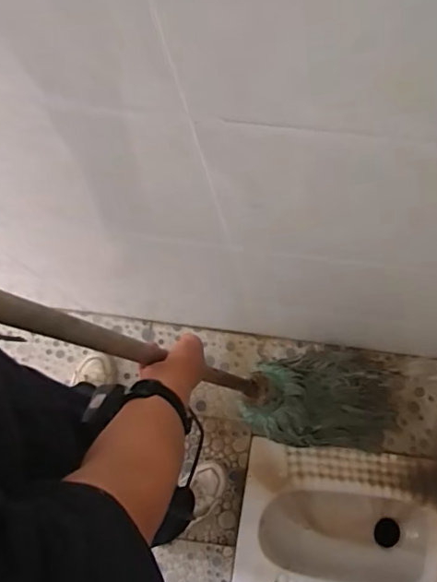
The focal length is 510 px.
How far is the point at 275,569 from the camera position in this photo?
1093 mm

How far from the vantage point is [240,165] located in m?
0.555

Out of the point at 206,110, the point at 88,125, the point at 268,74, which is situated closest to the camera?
the point at 268,74

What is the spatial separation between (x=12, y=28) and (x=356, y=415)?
0.970 meters

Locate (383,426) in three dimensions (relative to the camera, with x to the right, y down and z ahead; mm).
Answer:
(399, 330, 1135)

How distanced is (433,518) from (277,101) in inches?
46.23

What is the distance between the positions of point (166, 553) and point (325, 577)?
37.4 centimetres

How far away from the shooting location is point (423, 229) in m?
0.593

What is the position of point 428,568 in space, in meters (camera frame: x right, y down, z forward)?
(0.490, 0.648, 1.048)

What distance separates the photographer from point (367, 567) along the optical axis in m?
1.131

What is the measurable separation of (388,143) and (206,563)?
1.013 m

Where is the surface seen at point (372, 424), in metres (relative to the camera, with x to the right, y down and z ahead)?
(0.373, 0.325, 1.133)

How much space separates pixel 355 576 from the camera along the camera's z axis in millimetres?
1094

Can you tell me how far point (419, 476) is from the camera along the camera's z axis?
1.103 metres

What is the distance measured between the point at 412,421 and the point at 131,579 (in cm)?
96.9

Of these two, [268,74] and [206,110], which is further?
[206,110]

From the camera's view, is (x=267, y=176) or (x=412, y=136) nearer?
(x=412, y=136)

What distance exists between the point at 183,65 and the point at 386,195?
0.240 meters

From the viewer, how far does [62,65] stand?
484 millimetres

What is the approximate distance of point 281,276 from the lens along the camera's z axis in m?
0.853

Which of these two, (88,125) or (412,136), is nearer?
(412,136)

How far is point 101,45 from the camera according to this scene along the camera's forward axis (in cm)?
45.3

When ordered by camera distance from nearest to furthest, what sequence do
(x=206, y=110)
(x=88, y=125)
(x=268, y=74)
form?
1. (x=268, y=74)
2. (x=206, y=110)
3. (x=88, y=125)
